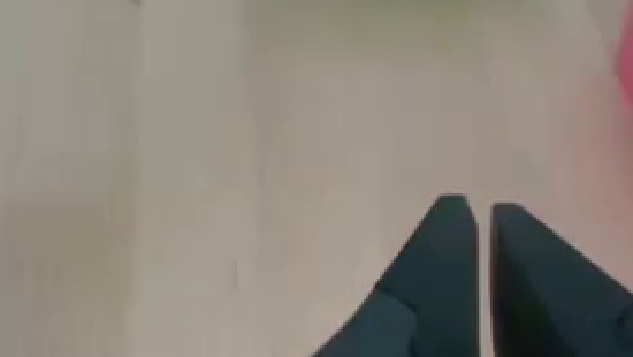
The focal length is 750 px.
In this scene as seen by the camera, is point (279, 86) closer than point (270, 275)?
No

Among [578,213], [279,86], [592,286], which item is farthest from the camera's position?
[279,86]

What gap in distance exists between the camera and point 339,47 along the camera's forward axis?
1.194ft

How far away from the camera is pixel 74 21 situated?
35.9 centimetres

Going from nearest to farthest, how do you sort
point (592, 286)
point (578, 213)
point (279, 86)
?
point (592, 286)
point (578, 213)
point (279, 86)

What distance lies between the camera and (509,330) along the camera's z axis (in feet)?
0.28

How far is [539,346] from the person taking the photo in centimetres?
7.4

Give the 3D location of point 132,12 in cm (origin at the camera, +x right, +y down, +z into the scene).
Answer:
(-8.6, -7.9, 36.6)

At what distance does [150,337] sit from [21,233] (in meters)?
0.06

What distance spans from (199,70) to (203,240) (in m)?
0.09

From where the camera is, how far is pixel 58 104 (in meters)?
0.33

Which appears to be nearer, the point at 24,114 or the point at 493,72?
the point at 24,114

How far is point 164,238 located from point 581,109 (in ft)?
0.67

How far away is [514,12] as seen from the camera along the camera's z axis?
0.39 metres

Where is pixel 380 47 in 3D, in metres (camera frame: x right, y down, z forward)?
(0.033, -0.065, 0.366)

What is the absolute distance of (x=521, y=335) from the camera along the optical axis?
80 millimetres

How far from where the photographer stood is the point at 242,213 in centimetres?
30.6

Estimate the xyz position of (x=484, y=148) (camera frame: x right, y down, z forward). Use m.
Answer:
(0.077, -0.014, 0.334)

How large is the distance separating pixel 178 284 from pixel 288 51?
12.8 centimetres

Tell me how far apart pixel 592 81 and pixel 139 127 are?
0.22 meters

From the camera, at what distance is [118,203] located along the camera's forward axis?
0.998 feet

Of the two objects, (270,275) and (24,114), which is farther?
(24,114)

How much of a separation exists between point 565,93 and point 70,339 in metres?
0.24
